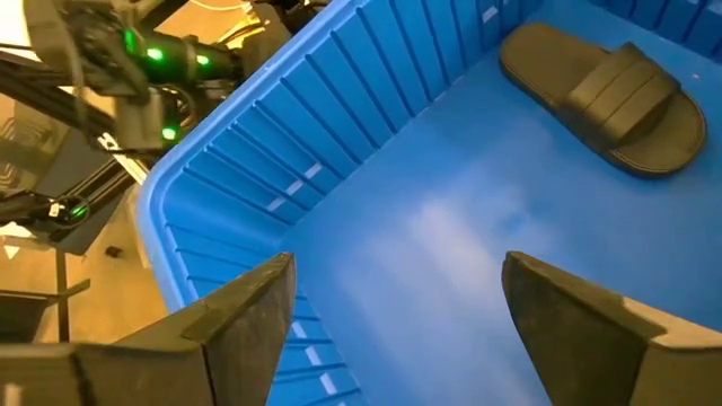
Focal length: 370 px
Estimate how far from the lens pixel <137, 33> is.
Roughly 0.363 m

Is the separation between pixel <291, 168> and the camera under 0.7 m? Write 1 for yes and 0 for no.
1

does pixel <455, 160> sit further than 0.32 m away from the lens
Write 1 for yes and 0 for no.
1

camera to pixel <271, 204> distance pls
Roughly 0.460 m

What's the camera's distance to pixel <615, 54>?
Roughly 0.366 m

